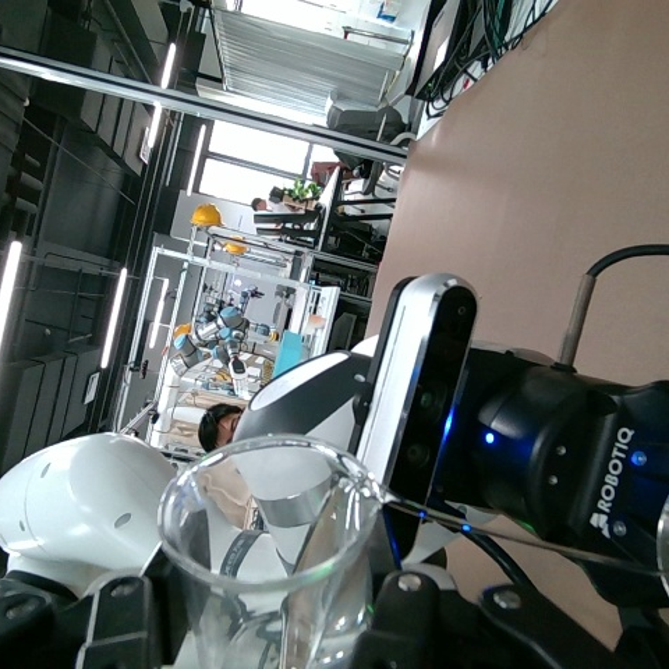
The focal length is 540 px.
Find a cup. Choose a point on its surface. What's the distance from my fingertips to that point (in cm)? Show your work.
Where the fingertips would meet: at (282, 533), depth ≈ 16.4 cm
Cup: at (266, 523), depth ≈ 15.5 cm
Forward = object depth − fingertip depth = 15.5 − 16.4 = -0.9 cm
Right of the fingertips ≈ -0.4 cm
Down from the fingertips ≈ -0.6 cm
Total distance = √(forward² + right² + down²) = √((-0.9)² + (-0.4)² + (-0.6)²) = 1.2 cm
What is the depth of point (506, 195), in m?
0.737
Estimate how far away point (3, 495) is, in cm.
45.1
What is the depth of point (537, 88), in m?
0.712
